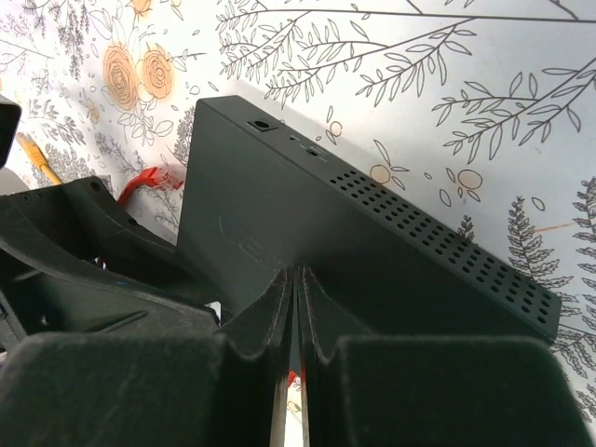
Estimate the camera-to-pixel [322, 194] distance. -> 13.6 cm or so.
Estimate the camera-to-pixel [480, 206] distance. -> 12.8 cm or so.
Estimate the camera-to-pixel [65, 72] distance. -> 27.2 cm or so.
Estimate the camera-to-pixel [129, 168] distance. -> 26.2 cm or so.
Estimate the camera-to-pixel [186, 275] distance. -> 21.8 cm or so.
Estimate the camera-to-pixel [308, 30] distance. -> 14.4 cm or so.
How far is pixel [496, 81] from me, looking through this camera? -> Roughly 11.2 cm.
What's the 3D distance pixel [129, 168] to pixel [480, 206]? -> approx 23.1 cm
